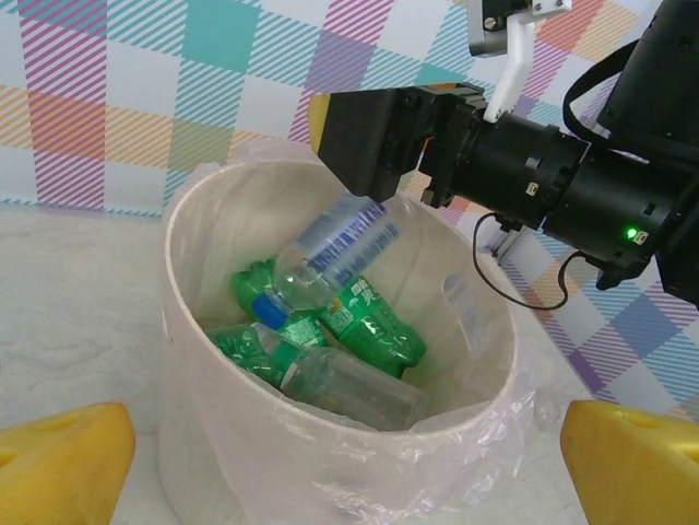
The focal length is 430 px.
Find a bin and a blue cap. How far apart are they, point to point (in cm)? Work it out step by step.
Bin: at (248, 454), depth ~ 21.5 cm
Blue cap: at (265, 308), depth ~ 37.2 cm
Difference across the image ~ 6.0 cm
Depth difference = 37.2 - 21.5 = 15.7 cm
Straight-line distance = sqrt(difference across the image**2 + depth difference**2) = sqrt(6.0**2 + 15.7**2) = 16.8 cm
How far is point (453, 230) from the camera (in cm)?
39.2
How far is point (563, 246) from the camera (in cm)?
93.2
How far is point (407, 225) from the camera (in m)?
0.416
